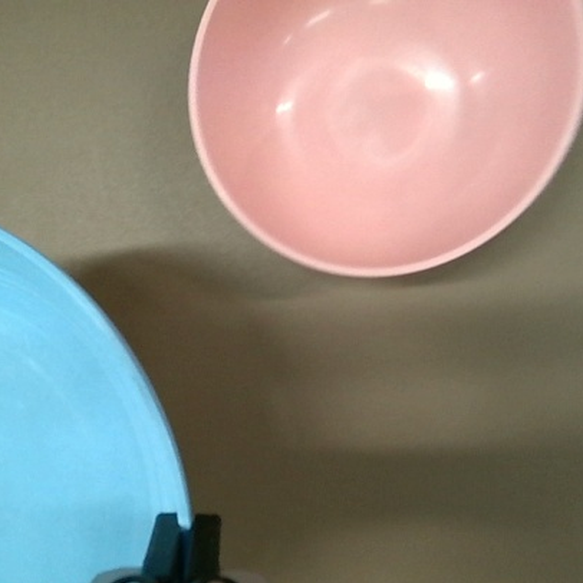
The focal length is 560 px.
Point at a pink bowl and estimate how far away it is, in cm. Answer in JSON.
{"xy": [391, 121], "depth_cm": 23.2}
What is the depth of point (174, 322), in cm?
27.2
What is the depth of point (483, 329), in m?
0.24
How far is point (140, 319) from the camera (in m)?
0.28
